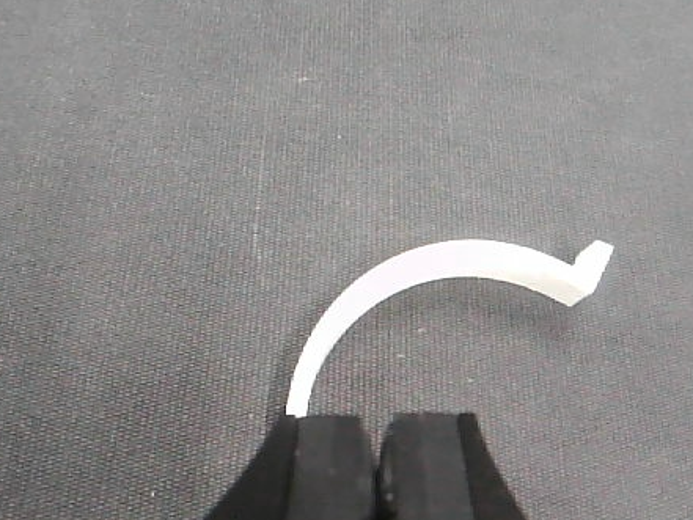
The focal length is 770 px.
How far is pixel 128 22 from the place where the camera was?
0.354 metres

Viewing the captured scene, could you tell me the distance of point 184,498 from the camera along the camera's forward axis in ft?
0.903

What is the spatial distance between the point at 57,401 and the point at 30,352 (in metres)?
0.022

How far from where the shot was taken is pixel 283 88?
0.349m

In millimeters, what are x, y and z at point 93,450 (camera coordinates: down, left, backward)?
(67, 89, -279)

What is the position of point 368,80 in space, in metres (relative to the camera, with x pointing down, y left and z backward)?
(-0.083, -0.010, -0.357)

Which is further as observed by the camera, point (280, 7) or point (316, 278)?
point (280, 7)

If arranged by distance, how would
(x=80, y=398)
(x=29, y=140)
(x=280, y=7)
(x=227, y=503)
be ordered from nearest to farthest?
1. (x=227, y=503)
2. (x=80, y=398)
3. (x=29, y=140)
4. (x=280, y=7)

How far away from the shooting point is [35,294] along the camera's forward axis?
0.986ft

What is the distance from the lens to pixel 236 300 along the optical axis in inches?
11.97

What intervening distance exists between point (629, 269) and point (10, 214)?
10.08 inches

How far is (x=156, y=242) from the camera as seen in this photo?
312mm

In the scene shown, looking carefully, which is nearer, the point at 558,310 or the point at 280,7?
the point at 558,310

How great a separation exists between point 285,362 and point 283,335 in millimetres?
11

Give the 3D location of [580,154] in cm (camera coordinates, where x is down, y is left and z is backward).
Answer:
(-4.9, -10.8, -35.4)

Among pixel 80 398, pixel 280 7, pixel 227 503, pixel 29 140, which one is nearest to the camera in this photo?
pixel 227 503

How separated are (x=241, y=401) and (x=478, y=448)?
0.202 metres

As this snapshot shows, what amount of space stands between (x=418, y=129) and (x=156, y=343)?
148 millimetres

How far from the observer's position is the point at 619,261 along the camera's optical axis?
332 millimetres

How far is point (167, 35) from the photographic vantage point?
354mm

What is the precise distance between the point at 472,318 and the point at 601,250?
0.058 meters

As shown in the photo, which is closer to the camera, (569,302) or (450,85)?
(569,302)

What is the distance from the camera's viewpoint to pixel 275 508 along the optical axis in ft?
0.284
